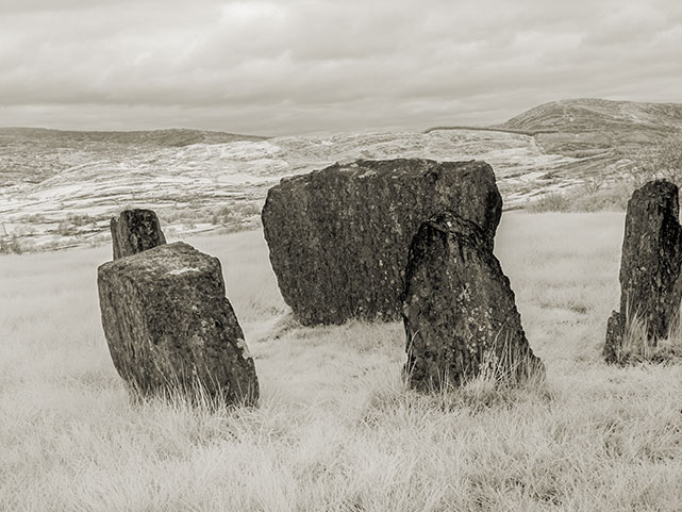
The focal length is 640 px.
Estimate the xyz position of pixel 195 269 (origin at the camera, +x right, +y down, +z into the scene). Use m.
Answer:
(-1.31, 0.12, 5.80)

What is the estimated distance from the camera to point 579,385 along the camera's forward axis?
561 centimetres

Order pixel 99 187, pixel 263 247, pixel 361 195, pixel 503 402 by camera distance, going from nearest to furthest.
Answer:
1. pixel 503 402
2. pixel 361 195
3. pixel 263 247
4. pixel 99 187

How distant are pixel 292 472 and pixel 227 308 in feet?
6.70

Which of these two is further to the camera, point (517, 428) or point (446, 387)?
point (446, 387)

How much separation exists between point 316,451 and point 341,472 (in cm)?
33

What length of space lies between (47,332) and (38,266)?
10.7 metres

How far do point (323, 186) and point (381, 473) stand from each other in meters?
5.96

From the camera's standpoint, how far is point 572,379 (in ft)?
19.2

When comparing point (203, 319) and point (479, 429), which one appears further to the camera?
point (203, 319)

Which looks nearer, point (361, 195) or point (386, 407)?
point (386, 407)

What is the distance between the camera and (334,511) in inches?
143

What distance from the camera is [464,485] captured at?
3.90 m

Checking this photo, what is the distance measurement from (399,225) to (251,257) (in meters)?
8.64

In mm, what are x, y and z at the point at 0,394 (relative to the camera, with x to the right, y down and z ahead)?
(-3449, 1400, 6639)

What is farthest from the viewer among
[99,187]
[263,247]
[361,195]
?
[99,187]

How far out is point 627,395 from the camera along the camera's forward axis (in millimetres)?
5356

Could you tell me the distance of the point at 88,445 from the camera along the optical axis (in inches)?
194

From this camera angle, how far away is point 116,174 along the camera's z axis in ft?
227

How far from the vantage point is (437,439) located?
4.70 m

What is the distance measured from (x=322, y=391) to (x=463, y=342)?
1.40 m

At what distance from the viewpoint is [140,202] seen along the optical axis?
147 feet

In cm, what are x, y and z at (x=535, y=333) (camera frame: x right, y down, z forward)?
(239, 95, 782)
